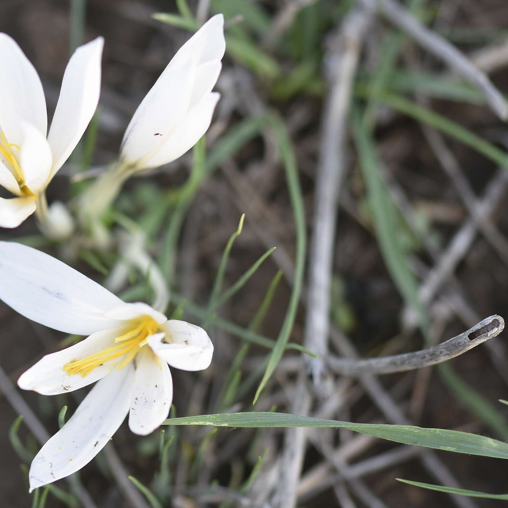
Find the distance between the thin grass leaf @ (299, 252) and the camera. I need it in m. ~0.144 m
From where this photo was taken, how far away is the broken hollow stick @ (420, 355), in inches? ~5.2 in
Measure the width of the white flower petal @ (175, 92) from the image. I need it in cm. ~1.2 cm
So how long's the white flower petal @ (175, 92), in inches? ~1.2 in
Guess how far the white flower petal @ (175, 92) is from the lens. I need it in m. ~0.120 m
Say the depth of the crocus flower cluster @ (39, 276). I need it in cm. ~12.2 cm
